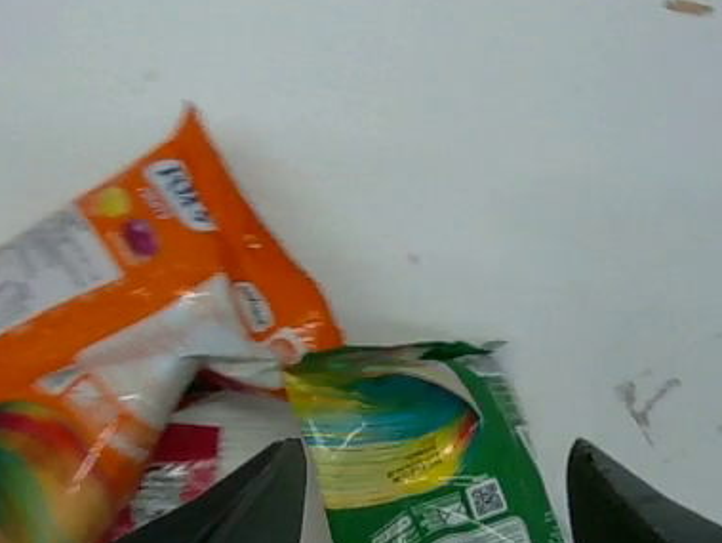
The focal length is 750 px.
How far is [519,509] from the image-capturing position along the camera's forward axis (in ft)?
0.889

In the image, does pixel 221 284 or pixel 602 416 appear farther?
pixel 602 416

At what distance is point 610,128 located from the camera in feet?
1.297

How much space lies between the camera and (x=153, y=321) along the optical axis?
0.907 feet

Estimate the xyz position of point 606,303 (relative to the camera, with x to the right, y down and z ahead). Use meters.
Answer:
(0.121, 0.016, 0.362)

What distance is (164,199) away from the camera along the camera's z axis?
1.007 ft

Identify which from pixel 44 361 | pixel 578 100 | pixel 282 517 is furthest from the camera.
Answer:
pixel 578 100

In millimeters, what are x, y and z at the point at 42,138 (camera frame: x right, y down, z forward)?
(-133, -55, 338)

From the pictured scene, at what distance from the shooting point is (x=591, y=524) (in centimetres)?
11.9

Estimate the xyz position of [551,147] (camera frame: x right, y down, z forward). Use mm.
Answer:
(98, -63, 385)

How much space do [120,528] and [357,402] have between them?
98 millimetres

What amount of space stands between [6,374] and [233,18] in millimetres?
199

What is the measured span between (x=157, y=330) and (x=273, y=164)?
0.361 ft

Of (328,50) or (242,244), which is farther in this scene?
(328,50)

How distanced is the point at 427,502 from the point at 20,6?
0.277 metres

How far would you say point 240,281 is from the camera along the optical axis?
0.958 feet

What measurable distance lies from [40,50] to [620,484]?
0.325 m

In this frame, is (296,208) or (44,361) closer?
(44,361)

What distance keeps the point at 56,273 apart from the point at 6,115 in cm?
9.1

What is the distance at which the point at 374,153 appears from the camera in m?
0.364

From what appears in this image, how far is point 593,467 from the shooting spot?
120 millimetres

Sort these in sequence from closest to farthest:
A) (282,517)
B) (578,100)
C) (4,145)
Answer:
1. (282,517)
2. (4,145)
3. (578,100)

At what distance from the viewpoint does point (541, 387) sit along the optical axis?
0.341 m
